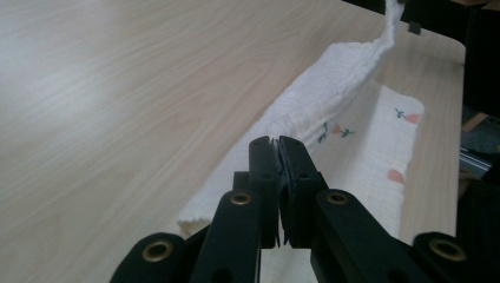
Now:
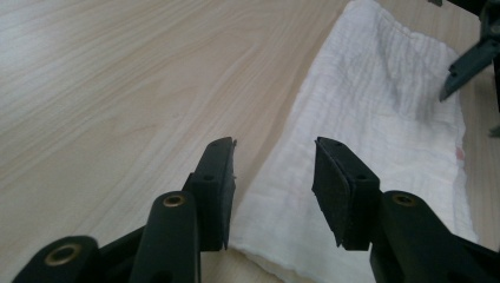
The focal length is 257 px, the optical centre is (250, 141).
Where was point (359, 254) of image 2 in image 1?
hidden
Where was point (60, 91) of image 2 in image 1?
[145, 101]
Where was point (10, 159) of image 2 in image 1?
[122, 136]
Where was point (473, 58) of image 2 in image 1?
moved
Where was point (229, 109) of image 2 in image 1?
[246, 109]
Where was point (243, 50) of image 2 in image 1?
[256, 74]
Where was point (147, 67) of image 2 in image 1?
[194, 87]
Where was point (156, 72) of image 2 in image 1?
[199, 89]
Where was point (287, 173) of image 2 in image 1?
hidden
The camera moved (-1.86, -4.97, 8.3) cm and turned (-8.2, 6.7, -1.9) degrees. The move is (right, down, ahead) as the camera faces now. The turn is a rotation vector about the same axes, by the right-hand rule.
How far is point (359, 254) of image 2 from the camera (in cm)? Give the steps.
Match in image 1: hidden, so can't triangulate
Depth by eye: about 14.3 cm
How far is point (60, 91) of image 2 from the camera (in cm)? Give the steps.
Match in image 1: (145, 101)
Lens distortion: small
Corrected for the turn = (145, 101) rotated by (8.2, -6.7, 1.9) degrees = (106, 54)
Disparity in x = 106 - 60 = 46 px
Pixels from centre = 106 - 250 = -144 px
Depth = (focal length * move right - pixels from centre * move ahead) / disparity = (257 * (-1.86) - (-144) * 8.3) / 46 = (-478.02 - (-1195.2)) / 46 = 717.18 / 46 = 15.6 cm
